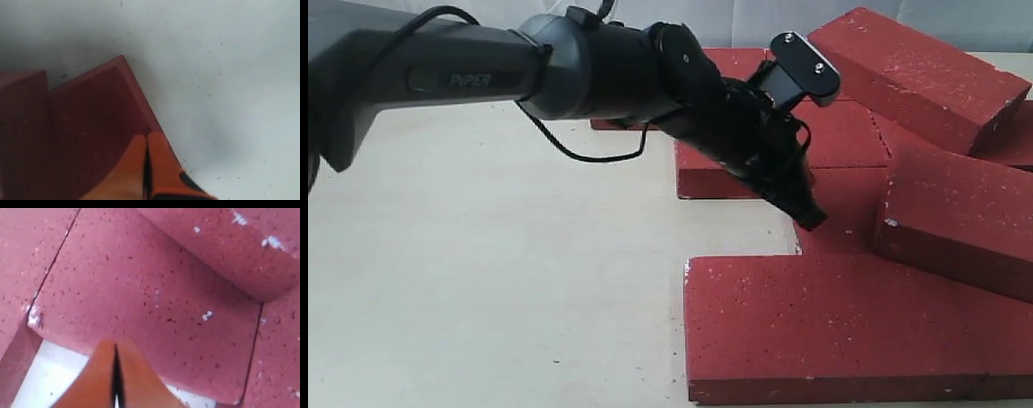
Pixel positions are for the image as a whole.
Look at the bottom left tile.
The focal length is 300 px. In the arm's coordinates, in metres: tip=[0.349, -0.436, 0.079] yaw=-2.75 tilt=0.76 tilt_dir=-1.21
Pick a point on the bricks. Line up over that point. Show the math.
Bricks: pixel (138, 281)
Spot straight below the gripper: (113, 373)
Gap right in the picture ≈ 0.014 m
Gap up in the picture ≈ 0.050 m
Picture right, in the arm's axes = (cos(yaw), sin(yaw)) = (cos(-2.75), sin(-2.75)) = (-0.924, -0.382)
Picture up, in the arm's axes = (-sin(yaw), cos(yaw)) = (0.382, -0.924)
Move = gap right × picture right + gap up × picture up = 0.014 × (-0.924, -0.382) + 0.050 × (0.382, -0.924) = (0.006, -0.052) m
New position = tip + move = (0.349, -0.436) + (0.006, -0.052) = (0.355, -0.488) m
Length of the move = √(0.006² + (-0.052)²) = 0.052 m
Already lined up (within 0.02 m)? 0.052 ≥ 0.02, so no
